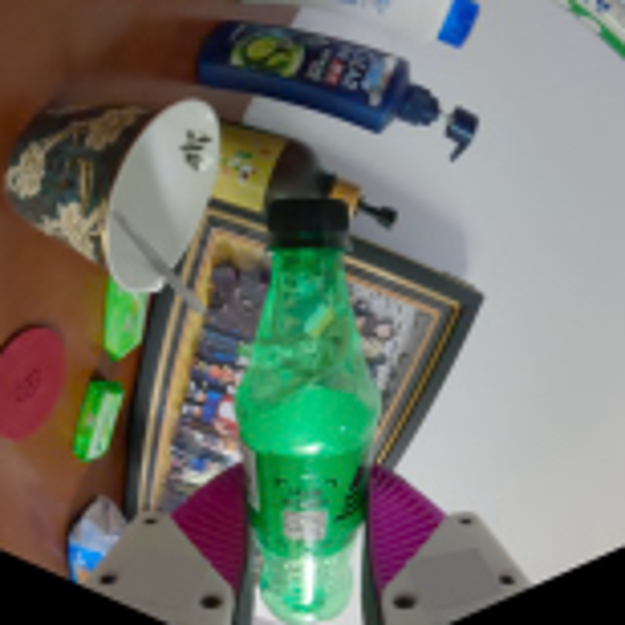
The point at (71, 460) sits 0.272m from the camera.
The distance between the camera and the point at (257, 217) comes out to 0.345m.
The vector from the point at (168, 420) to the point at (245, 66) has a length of 0.401m.
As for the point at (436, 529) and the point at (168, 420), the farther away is the point at (168, 420).
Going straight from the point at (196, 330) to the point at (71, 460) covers 0.205m.
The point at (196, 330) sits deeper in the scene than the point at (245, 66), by 0.150m.
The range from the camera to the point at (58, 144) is 0.111m.
